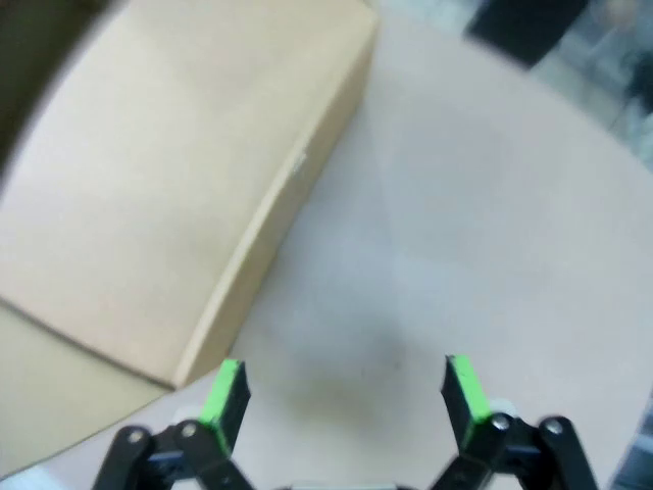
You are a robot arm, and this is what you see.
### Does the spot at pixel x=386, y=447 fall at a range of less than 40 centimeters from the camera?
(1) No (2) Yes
2

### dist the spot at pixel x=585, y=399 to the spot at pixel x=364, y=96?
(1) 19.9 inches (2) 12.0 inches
2

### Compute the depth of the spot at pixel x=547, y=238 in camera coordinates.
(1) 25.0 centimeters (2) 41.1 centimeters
1

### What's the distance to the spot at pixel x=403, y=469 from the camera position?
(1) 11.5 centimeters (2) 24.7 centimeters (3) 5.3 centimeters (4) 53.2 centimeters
2

